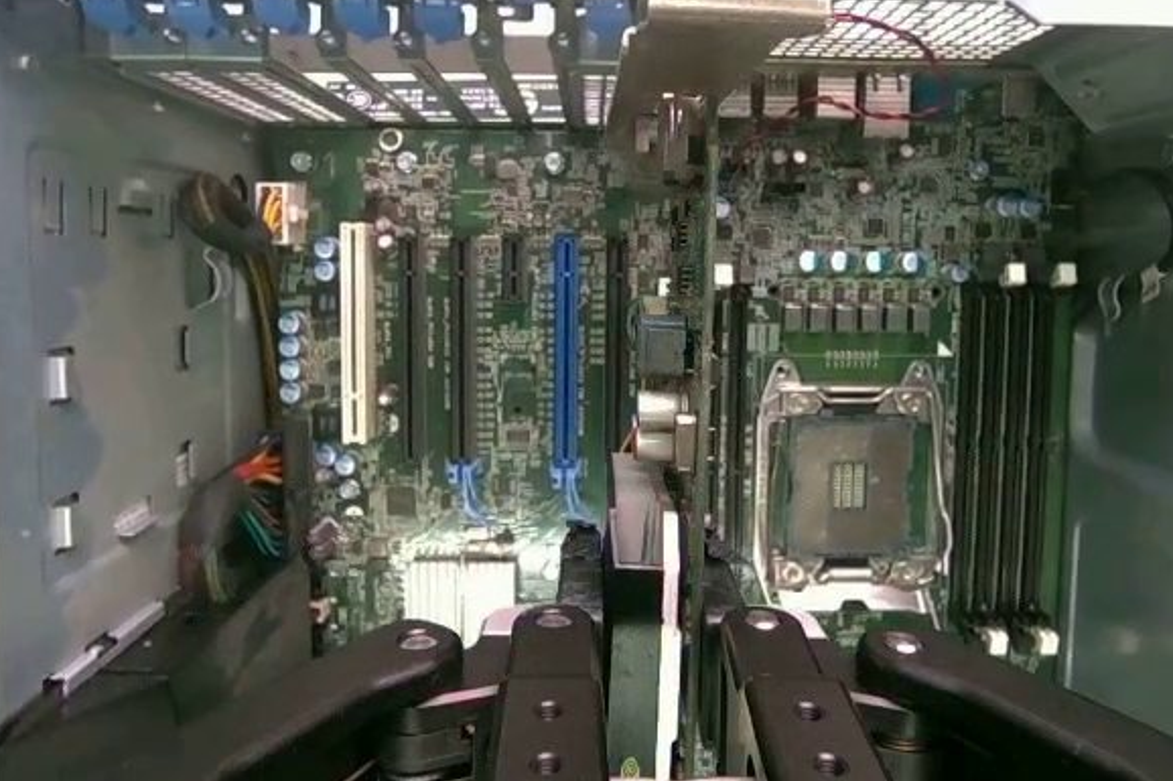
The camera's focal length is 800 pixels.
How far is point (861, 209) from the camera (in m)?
0.320
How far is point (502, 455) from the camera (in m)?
0.322
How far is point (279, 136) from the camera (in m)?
0.314
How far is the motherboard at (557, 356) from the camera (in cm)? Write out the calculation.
Actual size ≈ 31.5 cm
Opposite edges: (281, 351), (1065, 366)
Apparent size = sqrt((1065 - 281)^2 + (366 - 351)^2) = 784 px
Depth = focal length * actual size / apparent size = 800 * 31.5 / 784 = 32.1 cm
